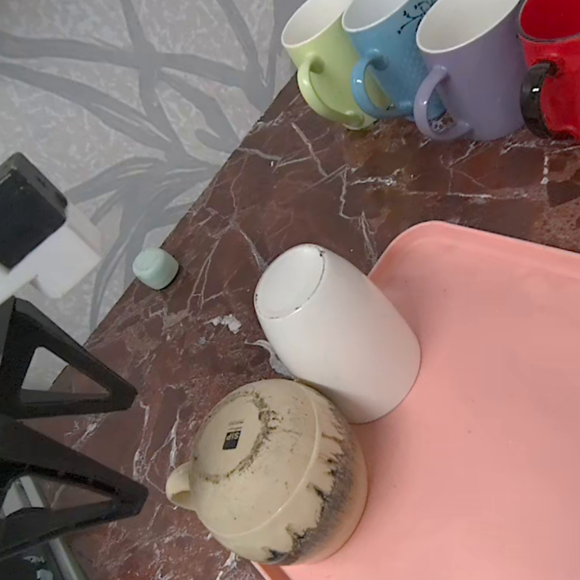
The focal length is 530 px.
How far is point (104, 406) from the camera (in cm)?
33.1
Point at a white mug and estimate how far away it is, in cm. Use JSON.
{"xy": [344, 343], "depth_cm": 32.2}
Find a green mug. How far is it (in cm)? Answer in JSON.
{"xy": [318, 47], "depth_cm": 48.7}
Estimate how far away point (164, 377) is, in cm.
52.7
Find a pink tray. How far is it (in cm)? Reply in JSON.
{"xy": [545, 537], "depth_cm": 27.9}
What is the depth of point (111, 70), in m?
0.649
